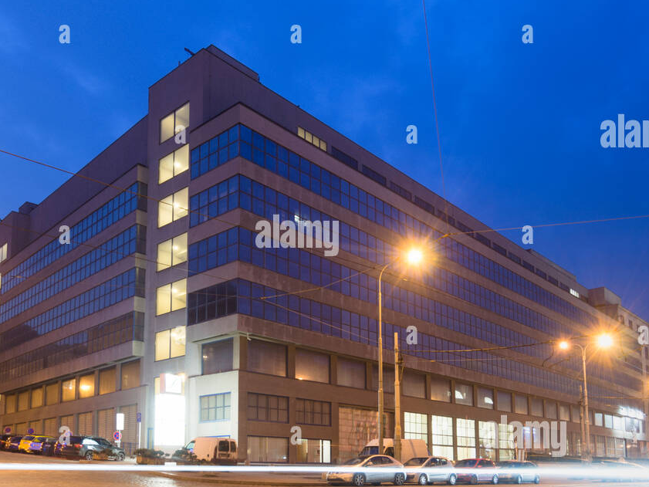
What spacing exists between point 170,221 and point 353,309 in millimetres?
16044

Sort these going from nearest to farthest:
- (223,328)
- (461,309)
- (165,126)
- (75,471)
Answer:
(75,471)
(223,328)
(165,126)
(461,309)

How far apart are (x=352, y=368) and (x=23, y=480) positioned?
36875 mm

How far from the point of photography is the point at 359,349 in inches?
2304

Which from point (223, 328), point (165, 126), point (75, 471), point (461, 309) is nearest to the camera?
point (75, 471)

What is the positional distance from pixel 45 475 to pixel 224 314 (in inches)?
891

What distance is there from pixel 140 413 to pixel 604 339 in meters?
32.1

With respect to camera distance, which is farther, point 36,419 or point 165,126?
point 36,419

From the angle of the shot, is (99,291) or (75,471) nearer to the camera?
(75,471)

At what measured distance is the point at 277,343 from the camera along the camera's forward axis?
52675mm

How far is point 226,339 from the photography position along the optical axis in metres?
51.1

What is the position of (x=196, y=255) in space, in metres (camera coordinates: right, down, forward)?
(-9.36, 0.84, 53.92)

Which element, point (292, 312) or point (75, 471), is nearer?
point (75, 471)

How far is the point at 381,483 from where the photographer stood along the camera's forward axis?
34.4m

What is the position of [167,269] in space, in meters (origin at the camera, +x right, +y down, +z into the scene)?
(-12.29, 2.04, 57.52)

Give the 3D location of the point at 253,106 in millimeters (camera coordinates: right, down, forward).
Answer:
(-5540, -10614, 58036)

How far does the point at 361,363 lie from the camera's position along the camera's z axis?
60414mm

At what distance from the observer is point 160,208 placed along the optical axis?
59.7 m

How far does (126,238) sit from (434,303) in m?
28.8

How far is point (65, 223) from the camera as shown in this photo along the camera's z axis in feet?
247

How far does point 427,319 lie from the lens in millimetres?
68301

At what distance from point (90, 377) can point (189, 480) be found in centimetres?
4093

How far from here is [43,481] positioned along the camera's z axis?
80.3 feet
